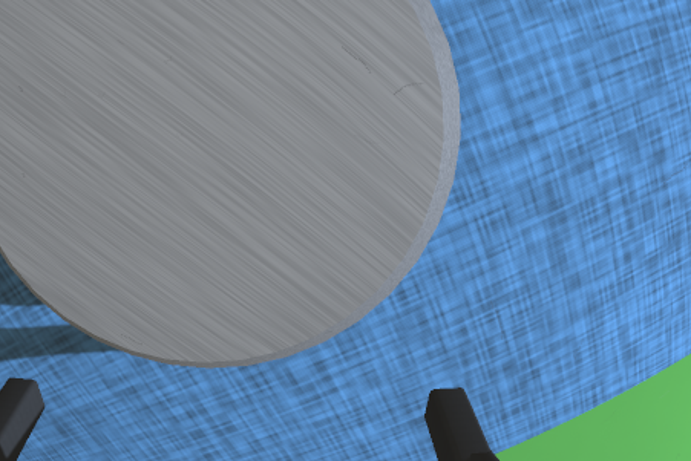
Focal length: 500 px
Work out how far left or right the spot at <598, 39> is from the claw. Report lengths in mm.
83 mm to the right
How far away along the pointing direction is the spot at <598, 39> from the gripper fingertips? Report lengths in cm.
3.6 cm
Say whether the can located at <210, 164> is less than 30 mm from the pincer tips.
No
